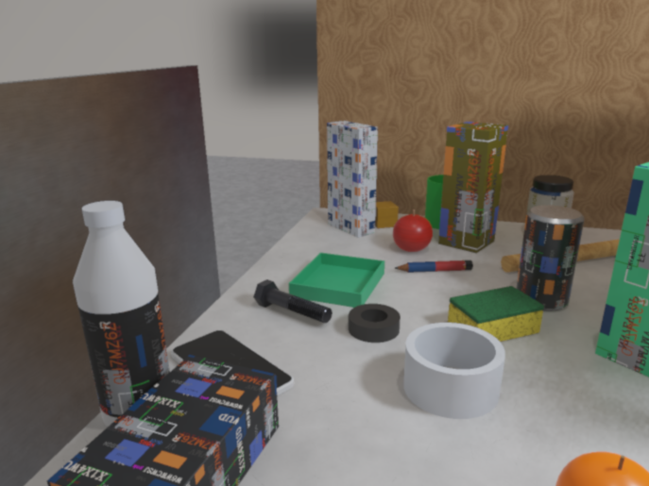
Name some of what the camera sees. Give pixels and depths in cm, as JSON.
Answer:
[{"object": "can", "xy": [550, 255], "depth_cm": 63.5}, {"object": "bottle", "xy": [118, 312], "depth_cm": 42.6}, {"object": "tray", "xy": [337, 278], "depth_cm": 75.7}]

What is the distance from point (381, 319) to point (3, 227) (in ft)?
1.576

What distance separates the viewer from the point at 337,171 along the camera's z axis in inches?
36.55

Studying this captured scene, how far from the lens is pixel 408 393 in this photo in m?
0.504

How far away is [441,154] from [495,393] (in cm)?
67.0

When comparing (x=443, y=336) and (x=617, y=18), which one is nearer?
(x=443, y=336)

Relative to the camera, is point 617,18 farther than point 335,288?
Yes

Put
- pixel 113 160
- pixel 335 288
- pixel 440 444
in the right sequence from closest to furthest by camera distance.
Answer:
pixel 440 444 → pixel 335 288 → pixel 113 160

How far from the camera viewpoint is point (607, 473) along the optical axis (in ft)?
1.091

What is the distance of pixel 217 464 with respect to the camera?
1.219 feet

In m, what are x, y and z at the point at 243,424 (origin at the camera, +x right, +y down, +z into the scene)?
(-0.062, 0.139, 0.402)

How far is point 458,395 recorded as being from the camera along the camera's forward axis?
18.37 inches

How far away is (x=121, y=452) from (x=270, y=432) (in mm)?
131

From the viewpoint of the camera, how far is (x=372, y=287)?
72.0 cm

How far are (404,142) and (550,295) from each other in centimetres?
51.9

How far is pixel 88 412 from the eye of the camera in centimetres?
83.6

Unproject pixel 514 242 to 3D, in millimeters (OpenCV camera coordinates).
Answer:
(322, -2, 893)

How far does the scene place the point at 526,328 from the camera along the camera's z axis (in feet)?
1.976
